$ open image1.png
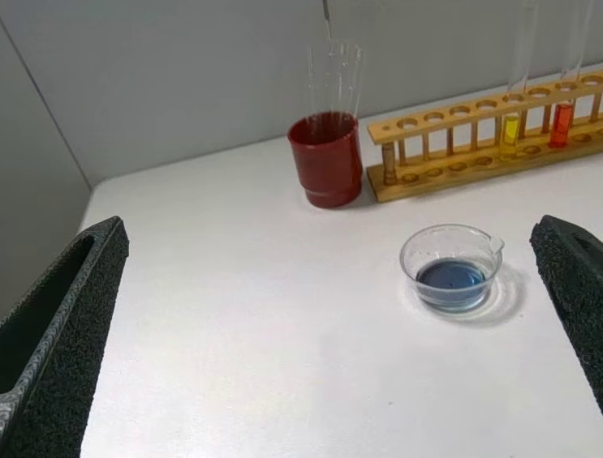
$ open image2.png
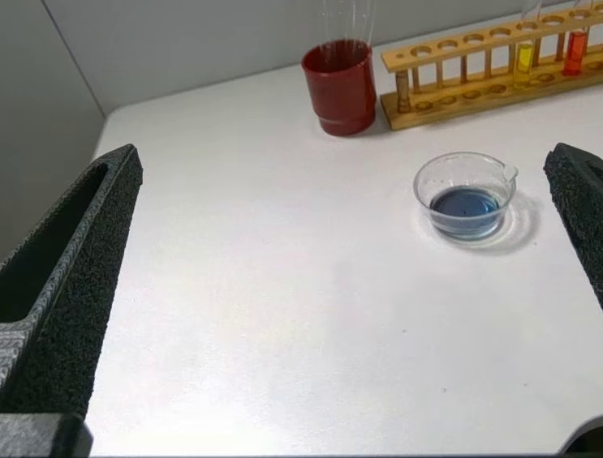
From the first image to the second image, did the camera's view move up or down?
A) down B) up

A) down

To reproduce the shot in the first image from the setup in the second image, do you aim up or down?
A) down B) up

B) up

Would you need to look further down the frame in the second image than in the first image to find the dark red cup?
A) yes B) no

B) no

